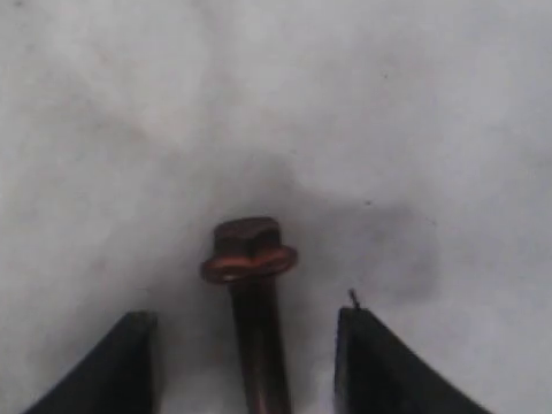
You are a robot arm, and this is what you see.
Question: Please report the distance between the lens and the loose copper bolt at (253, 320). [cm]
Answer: 12.1 centimeters

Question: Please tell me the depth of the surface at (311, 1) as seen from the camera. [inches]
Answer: 4.9 inches

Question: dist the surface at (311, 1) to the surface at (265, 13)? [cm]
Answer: 1.1 centimeters

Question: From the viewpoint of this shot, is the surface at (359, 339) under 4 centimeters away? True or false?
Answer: false

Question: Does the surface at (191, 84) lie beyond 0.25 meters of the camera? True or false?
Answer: false

